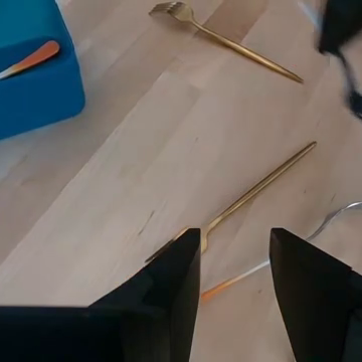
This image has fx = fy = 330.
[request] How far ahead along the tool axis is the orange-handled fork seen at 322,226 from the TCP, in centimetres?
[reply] 14.3 centimetres
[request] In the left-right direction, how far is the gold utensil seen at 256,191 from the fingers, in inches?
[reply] 1.3 inches to the right
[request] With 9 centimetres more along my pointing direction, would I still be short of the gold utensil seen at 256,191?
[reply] yes
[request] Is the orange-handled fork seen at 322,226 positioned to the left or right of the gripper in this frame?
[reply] right
